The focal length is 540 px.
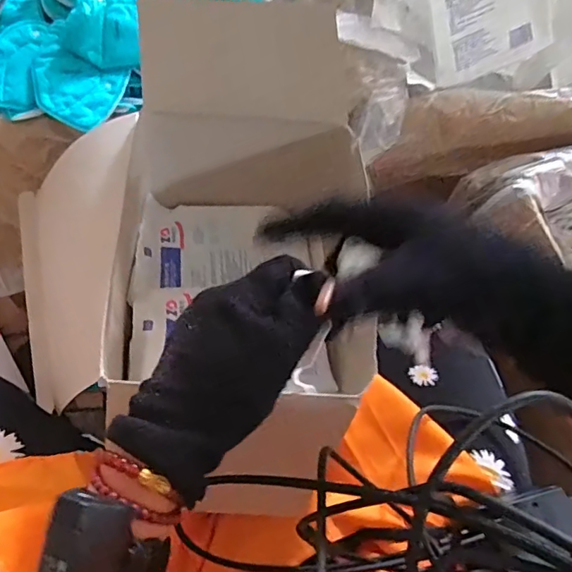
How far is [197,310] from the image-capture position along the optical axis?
29.3 cm

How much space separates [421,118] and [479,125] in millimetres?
64

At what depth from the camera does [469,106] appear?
63.4 centimetres

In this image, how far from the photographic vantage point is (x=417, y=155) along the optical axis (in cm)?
67.0

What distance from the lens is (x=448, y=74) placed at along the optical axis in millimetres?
671

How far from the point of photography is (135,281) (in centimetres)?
54.2

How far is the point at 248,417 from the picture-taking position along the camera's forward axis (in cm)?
28.5

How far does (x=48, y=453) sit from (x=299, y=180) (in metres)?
0.37

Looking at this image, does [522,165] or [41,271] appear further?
[522,165]

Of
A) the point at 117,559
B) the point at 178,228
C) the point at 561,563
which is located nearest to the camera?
the point at 561,563

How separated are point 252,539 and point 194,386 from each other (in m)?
0.22

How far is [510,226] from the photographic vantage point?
0.62 metres

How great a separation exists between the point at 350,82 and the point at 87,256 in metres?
0.35

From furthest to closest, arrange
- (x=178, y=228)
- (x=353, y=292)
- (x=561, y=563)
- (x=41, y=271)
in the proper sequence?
1. (x=178, y=228)
2. (x=41, y=271)
3. (x=353, y=292)
4. (x=561, y=563)

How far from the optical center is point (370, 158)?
0.62 metres

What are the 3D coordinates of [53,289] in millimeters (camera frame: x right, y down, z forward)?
(-236, 4, 508)

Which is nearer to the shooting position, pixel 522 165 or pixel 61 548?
pixel 61 548

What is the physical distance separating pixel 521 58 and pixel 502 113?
0.08 m

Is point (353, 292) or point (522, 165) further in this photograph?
point (522, 165)

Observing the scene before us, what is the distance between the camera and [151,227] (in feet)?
1.92

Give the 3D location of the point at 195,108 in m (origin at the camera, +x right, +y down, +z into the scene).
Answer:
(-0.089, -0.162, 0.509)

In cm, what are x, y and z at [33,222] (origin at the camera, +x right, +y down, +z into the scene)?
(-28.1, -6.9, 56.2)

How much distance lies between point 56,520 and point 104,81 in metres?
0.49
